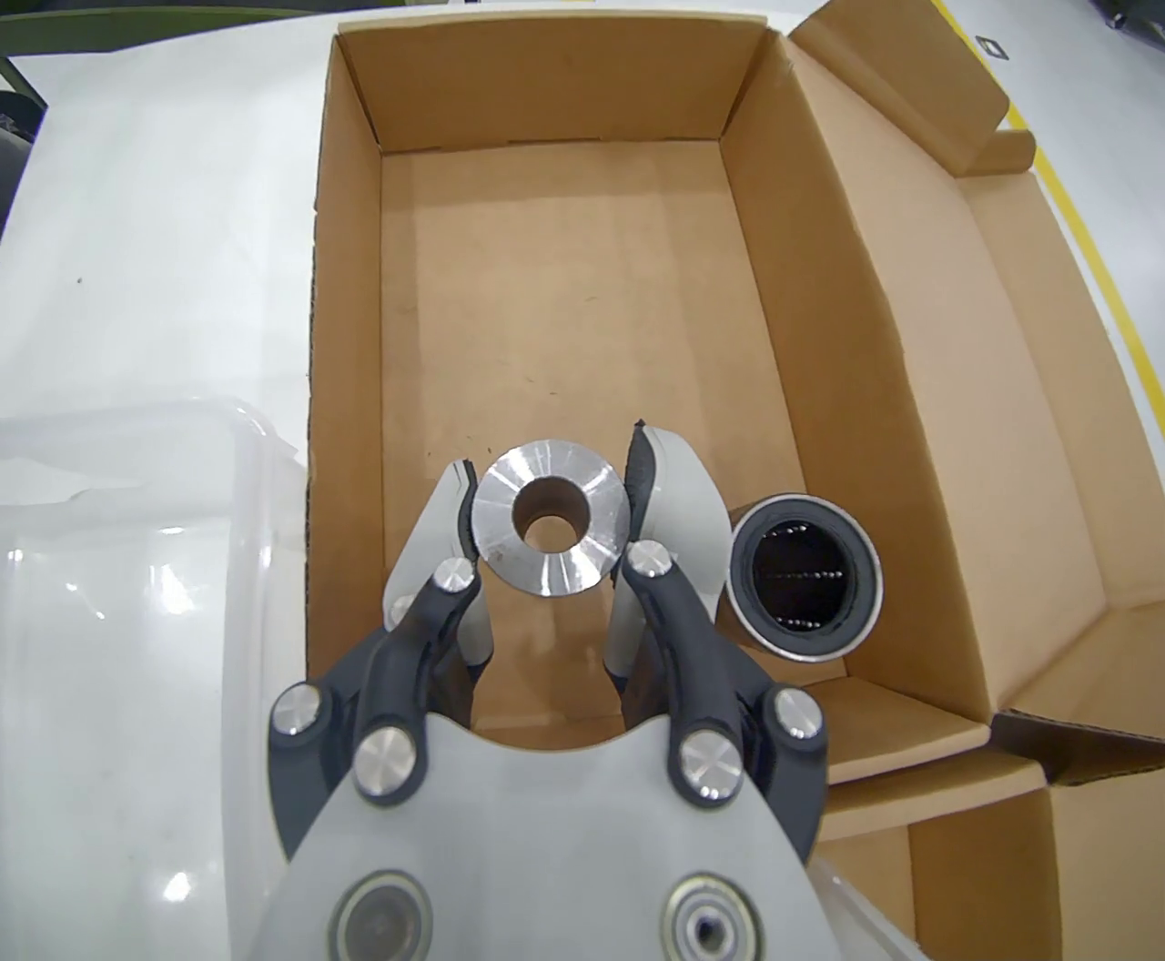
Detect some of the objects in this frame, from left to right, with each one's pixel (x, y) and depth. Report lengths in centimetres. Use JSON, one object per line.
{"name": "black metal cylinder", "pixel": [805, 581], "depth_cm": 14.7}
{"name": "brown cardboard box", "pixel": [820, 258], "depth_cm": 19.1}

